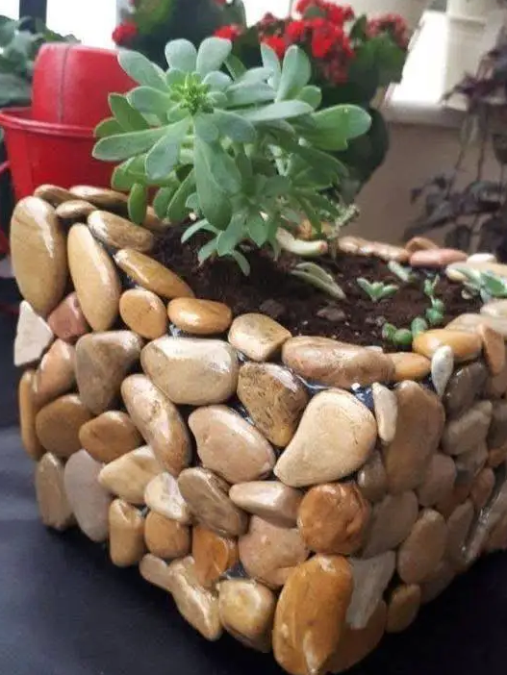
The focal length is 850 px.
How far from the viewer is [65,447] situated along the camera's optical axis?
1.97ft

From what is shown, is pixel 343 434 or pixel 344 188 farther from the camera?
pixel 344 188

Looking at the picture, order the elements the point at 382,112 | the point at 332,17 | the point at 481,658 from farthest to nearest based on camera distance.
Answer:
1. the point at 382,112
2. the point at 332,17
3. the point at 481,658

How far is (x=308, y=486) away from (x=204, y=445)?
72mm

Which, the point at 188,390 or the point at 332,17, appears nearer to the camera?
the point at 188,390

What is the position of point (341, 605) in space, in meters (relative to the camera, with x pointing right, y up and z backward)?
(0.05, -0.14, -0.46)

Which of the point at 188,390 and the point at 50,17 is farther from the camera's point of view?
the point at 50,17

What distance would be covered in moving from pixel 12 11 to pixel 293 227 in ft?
2.55

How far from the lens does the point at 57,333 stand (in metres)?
0.58

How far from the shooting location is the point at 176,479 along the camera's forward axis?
52 centimetres

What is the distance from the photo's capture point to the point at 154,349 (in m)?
0.50

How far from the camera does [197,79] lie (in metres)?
0.48

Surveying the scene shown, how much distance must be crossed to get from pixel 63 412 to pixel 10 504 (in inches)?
4.5

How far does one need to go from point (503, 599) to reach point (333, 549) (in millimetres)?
233

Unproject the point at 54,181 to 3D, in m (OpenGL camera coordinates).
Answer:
(-0.17, 0.13, -0.73)

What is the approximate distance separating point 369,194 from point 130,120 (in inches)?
38.7

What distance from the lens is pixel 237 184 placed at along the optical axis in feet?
1.54

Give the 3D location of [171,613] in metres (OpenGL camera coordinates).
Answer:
(-0.05, -0.18, -0.55)

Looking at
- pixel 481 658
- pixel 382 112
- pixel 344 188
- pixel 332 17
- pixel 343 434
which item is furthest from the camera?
pixel 382 112

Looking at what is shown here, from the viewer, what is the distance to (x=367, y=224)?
1.48 m

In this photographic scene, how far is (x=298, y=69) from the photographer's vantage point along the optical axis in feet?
1.64

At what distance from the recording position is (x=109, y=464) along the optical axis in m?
0.57

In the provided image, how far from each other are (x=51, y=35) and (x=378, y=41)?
1.27 feet
